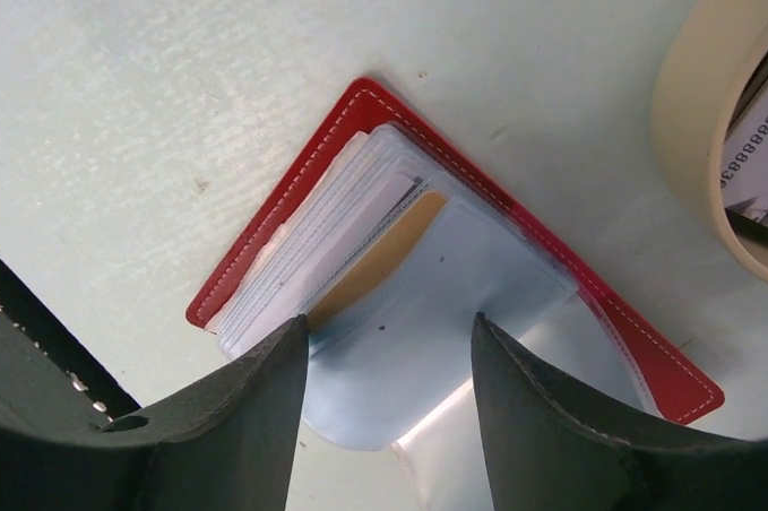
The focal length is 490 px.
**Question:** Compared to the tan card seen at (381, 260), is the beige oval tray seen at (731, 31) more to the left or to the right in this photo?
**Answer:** right

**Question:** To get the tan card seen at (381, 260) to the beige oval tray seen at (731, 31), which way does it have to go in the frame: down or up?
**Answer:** up

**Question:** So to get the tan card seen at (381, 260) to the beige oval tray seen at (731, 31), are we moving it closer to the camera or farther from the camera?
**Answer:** closer

